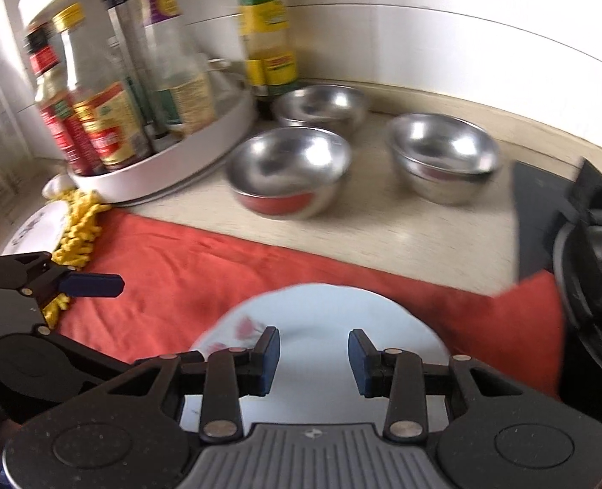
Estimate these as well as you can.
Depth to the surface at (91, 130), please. 10.9 in.
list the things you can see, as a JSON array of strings ["black gripper", "white plate", "red cloth", "metal bowls", "bottles", "round white tray", "yellow fringe", "white tiled wall"]
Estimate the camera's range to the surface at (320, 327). 8.1 in.
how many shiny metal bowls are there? Three
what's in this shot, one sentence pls A black gripper is over a white plate on a red cloth, with metal bowls and a round white tray of bottles behind it on a counter.
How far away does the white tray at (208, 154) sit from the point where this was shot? 14.0 in.
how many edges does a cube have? A cube has 12 edges.
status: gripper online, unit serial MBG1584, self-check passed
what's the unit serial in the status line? MBG1584
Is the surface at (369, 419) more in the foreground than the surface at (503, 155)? Yes.
